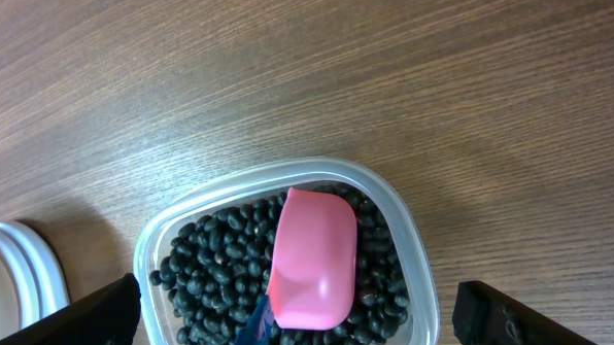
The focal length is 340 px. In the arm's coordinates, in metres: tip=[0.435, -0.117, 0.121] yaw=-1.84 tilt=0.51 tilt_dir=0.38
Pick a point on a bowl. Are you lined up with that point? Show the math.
Bowl: pixel (236, 188)
Going straight down, the gripper lands at: (353, 237)
Gap right in the image ≈ -0.062 m
Gap up in the image ≈ 0.023 m
Image right, in the arm's axes = (cos(yaw), sin(yaw)) = (cos(-1.84), sin(-1.84)) = (-0.266, -0.964)
Image up, in the arm's axes = (-sin(yaw), cos(yaw)) = (0.964, -0.266)
Move = gap right × image right + gap up × image up = -0.062 × (-0.266, -0.964) + 0.023 × (0.964, -0.266) = (0.039, 0.054) m
New position = tip + move = (0.435, -0.117) + (0.039, 0.054) = (0.474, -0.063) m
Length of the move = √(0.039² + 0.054²) = 0.067 m
Lined up (within 0.02 m)? 0.067 ≥ 0.02, so no
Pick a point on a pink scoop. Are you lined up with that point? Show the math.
Pink scoop: pixel (313, 265)
Going straight down, the gripper lands at: (353, 237)
Gap right in the image ≈ -0.016 m
Gap up in the image ≈ -0.011 m
Image right, in the arm's axes = (cos(yaw), sin(yaw)) = (cos(-1.84), sin(-1.84)) = (-0.266, -0.964)
Image up, in the arm's axes = (-sin(yaw), cos(yaw)) = (0.964, -0.266)
Move = gap right × image right + gap up × image up = -0.016 × (-0.266, -0.964) + (-0.011) × (0.964, -0.266) = (-0.006, 0.018) m
New position = tip + move = (0.435, -0.117) + (-0.006, 0.018) = (0.429, -0.099) m
Length of the move = √((-0.006)² + 0.018²) = 0.019 m
Lined up (within 0.02 m)? 0.019 < 0.02, so yes
